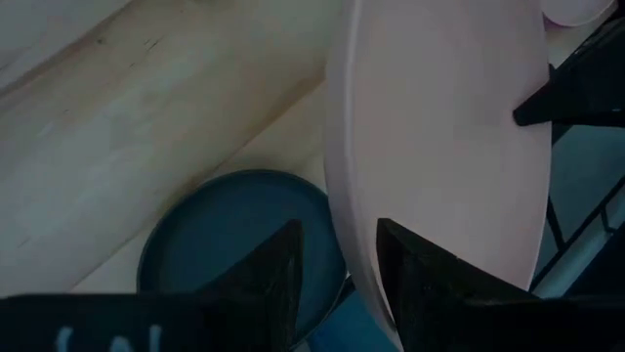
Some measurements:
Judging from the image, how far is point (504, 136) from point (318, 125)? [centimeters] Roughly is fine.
17cm
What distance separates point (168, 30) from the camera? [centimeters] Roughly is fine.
25cm
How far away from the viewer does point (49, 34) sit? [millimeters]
219mm
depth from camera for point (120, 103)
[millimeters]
246mm
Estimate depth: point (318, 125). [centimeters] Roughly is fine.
32cm
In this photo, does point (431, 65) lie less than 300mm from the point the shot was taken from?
yep
